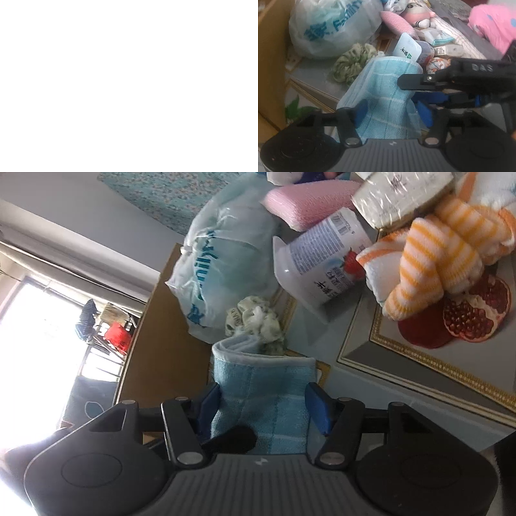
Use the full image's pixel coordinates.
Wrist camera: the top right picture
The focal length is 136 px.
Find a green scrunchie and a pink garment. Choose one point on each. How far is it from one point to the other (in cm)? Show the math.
Green scrunchie: pixel (353, 63), depth ≈ 19.7 cm
Pink garment: pixel (499, 23), depth ≈ 49.3 cm
Gap in the image plane ≈ 64.7 cm
Depth gap = 49.3 - 19.7 = 29.6 cm
Total distance = sqrt(gap in the image plane^2 + depth gap^2) = sqrt(64.7^2 + 29.6^2) = 71.1 cm
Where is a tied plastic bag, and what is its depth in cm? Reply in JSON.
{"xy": [333, 19], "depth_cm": 19.2}
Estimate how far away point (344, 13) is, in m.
0.200
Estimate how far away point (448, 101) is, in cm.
19.0
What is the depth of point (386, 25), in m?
0.307
